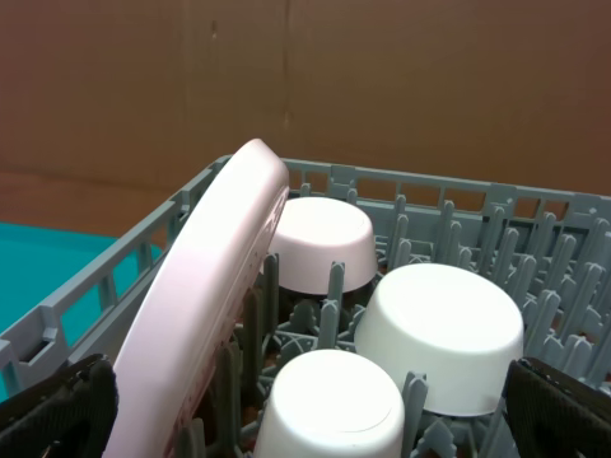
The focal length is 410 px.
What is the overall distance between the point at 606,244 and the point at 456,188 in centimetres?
18.2

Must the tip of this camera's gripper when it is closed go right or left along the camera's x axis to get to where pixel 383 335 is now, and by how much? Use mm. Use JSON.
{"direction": "right", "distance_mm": 49}

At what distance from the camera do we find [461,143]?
0.550m

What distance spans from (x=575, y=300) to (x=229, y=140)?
0.474m

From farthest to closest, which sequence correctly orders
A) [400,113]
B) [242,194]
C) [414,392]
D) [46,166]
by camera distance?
1. [46,166]
2. [400,113]
3. [414,392]
4. [242,194]

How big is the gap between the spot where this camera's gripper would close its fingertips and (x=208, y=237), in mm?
68

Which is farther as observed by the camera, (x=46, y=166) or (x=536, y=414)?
(x=46, y=166)

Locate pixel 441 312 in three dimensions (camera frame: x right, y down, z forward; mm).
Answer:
(87, 53, 263)

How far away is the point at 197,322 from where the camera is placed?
13.7cm

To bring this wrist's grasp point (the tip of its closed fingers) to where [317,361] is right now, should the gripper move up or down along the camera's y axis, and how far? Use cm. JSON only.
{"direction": "down", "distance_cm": 2.6}

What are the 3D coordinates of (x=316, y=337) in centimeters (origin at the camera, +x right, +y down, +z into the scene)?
(0.9, 9.4, 35.6)

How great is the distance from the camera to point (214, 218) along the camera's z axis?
0.147 meters

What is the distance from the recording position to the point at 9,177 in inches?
26.66

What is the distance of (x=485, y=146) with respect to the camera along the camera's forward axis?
1.791 ft

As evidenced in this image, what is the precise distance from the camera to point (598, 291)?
0.438m

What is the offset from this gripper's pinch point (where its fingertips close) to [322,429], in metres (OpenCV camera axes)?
(0.005, 0.041, 0.060)

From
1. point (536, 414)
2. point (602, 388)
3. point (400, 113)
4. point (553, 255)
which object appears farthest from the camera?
point (400, 113)

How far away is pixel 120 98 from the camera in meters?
0.618

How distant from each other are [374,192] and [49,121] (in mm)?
530

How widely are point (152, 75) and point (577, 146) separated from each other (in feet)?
1.927

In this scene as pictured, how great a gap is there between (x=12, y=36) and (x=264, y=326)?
60.4 centimetres

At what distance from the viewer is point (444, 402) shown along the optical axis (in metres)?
0.239

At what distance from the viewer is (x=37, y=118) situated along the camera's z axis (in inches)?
26.05

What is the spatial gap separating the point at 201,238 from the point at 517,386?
0.337 ft

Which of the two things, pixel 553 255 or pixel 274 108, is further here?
pixel 274 108

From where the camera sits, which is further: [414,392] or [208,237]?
[414,392]

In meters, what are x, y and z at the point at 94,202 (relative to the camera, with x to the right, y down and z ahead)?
(-0.310, -0.039, 0.611)
